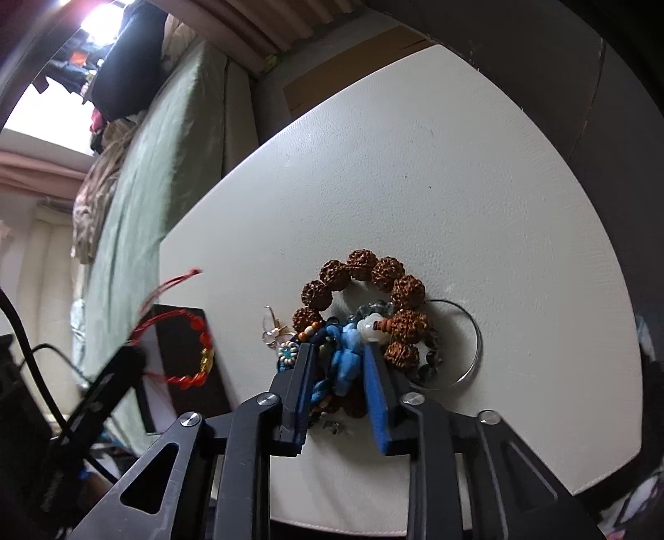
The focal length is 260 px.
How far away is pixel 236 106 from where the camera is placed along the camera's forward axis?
734 mm

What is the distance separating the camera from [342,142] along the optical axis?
0.179m

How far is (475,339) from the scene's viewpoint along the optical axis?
0.394 ft

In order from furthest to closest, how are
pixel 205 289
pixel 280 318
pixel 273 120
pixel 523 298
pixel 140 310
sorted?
pixel 273 120 → pixel 140 310 → pixel 205 289 → pixel 280 318 → pixel 523 298

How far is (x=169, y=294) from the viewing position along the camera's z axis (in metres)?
0.283

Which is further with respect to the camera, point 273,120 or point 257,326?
point 273,120

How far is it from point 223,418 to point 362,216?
0.140m

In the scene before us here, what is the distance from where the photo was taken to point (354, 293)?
159mm

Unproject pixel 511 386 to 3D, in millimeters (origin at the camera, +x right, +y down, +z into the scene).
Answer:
(94, 54, 105)

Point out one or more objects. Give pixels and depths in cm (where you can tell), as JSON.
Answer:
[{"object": "blue knotted cord bracelet", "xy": [346, 357]}, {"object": "silver bangle", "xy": [473, 345]}, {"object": "small wire earring", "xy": [271, 332]}, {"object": "white table", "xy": [415, 166], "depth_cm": 14.8}, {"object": "red cord bracelet", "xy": [194, 357]}, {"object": "brown bead bracelet", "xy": [365, 270]}]

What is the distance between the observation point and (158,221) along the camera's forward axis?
0.359 m

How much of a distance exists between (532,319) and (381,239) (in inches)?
4.02

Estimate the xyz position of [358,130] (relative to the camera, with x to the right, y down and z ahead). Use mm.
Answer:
(18, -122, 173)

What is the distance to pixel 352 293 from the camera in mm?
160

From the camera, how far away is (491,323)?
0.383ft

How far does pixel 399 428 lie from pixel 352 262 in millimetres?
97

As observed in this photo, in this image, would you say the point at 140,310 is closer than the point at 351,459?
No

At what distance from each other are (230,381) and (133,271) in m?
0.365
